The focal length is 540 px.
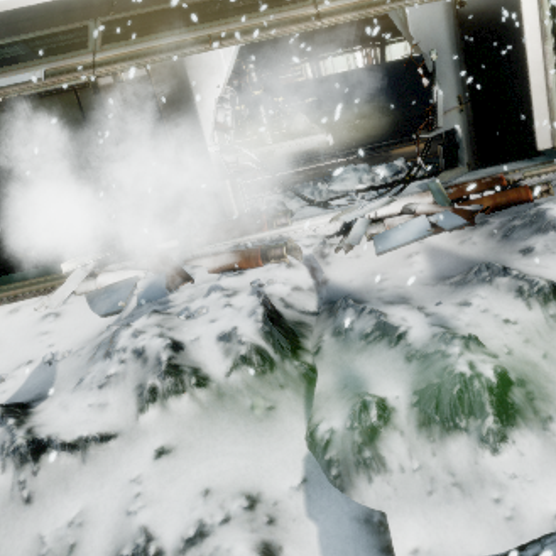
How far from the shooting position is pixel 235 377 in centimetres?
543

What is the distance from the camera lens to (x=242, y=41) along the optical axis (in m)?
8.00

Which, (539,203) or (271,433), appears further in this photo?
(539,203)

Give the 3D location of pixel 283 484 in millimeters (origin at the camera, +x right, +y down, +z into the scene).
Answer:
(66, 1618, 4732)

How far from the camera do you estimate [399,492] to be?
4541mm

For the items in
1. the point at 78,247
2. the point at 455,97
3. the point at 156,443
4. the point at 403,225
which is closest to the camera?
the point at 156,443

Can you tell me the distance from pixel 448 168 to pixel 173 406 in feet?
18.7

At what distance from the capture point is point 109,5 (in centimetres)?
970

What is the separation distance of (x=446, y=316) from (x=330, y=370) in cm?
128

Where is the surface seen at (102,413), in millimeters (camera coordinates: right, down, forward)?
(-1564, 1165, 5352)

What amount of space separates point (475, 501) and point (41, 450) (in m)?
3.60

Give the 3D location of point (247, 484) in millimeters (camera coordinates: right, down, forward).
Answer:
(-219, 1609, 4739)

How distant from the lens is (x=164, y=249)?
8538 mm

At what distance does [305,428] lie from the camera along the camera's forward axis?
5174 mm

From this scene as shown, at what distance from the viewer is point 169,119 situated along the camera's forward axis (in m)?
8.04

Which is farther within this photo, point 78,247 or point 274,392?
point 78,247

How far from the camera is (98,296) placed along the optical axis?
26.2 feet

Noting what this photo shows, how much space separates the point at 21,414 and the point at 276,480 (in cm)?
244

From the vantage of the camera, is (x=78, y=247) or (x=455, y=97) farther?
(x=78, y=247)

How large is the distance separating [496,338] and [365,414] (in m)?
1.43

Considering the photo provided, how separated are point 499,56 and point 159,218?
20.1ft

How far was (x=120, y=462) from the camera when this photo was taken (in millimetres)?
5062

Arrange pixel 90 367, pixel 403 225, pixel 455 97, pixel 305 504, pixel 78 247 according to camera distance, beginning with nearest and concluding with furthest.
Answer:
1. pixel 305 504
2. pixel 90 367
3. pixel 403 225
4. pixel 455 97
5. pixel 78 247
